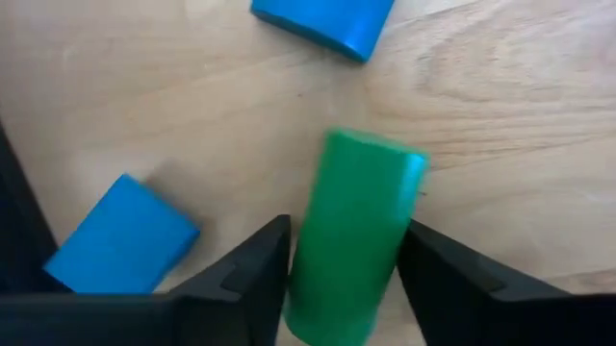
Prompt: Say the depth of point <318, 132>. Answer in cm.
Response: 9.7

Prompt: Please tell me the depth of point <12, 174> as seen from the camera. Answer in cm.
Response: 11.0

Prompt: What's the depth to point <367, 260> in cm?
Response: 8.4

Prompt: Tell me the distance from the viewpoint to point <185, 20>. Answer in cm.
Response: 9.3

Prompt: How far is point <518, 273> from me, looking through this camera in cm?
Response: 6.4

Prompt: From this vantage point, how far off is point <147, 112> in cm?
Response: 10.1

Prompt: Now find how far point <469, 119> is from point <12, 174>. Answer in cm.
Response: 15.5

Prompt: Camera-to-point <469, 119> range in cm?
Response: 9.2

